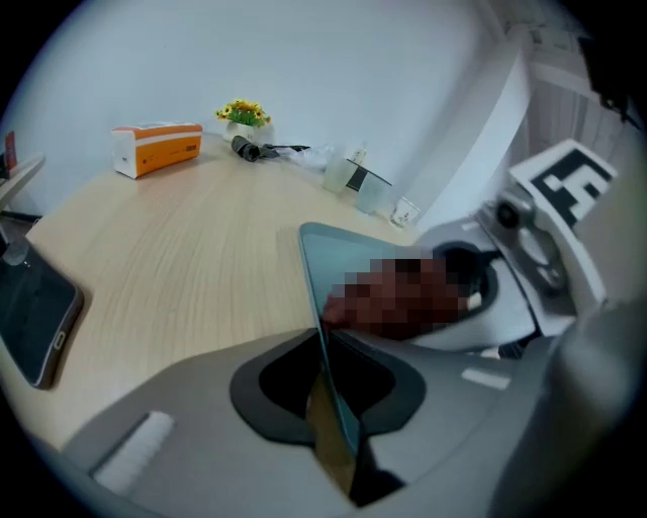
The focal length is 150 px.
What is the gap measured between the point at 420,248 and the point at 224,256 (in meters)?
0.17

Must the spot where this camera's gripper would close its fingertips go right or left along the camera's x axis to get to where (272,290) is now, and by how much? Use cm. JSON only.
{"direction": "left", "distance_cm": 5.1}

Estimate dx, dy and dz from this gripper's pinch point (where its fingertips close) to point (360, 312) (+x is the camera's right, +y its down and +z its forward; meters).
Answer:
(0.020, -0.010, 0.002)

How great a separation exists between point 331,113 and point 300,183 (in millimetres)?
577

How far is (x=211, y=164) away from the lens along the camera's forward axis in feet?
0.82

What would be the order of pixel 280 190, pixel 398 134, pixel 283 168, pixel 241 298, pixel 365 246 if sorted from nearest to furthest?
1. pixel 241 298
2. pixel 365 246
3. pixel 280 190
4. pixel 283 168
5. pixel 398 134

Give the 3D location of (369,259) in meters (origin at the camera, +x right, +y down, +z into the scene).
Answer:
(0.065, 0.006, 0.208)

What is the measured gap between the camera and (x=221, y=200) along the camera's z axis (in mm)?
178

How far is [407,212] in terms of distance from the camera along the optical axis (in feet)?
1.33

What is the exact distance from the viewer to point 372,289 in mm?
111

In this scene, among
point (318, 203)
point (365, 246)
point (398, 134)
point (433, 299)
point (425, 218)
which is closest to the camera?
point (433, 299)

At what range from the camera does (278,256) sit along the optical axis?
0.15m

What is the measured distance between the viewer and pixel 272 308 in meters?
0.11

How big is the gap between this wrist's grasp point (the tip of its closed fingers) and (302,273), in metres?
0.06

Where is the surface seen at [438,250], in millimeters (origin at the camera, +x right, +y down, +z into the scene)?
(91, -4, 104)

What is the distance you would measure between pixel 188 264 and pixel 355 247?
199 mm

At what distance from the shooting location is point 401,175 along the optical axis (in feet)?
3.15

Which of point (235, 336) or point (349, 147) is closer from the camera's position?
point (235, 336)

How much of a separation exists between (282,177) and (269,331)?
353 millimetres

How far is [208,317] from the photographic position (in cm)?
8.4

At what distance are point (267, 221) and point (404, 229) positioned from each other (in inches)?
19.06

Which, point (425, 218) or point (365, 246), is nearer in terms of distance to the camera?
point (365, 246)

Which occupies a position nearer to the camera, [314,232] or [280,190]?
[314,232]

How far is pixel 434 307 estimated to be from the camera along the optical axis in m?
0.08

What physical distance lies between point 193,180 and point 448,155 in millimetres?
1351

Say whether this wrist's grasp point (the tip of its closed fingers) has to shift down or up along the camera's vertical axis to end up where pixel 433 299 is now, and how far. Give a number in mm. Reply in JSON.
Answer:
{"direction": "up", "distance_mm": 26}

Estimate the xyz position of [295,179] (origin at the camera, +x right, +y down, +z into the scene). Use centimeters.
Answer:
(-7.3, -20.0, 37.4)
